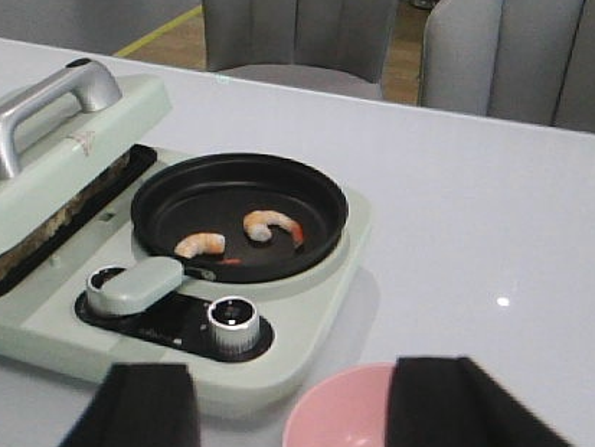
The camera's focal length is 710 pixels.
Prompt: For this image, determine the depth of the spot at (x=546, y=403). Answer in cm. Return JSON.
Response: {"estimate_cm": 48.8}

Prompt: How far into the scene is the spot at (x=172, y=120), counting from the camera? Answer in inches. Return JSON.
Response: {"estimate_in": 33.0}

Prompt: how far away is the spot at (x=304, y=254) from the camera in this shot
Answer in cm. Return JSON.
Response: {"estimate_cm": 48.4}

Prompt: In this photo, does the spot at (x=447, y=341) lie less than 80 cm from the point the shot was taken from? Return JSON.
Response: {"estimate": true}

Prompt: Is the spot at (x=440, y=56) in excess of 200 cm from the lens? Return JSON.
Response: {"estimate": false}

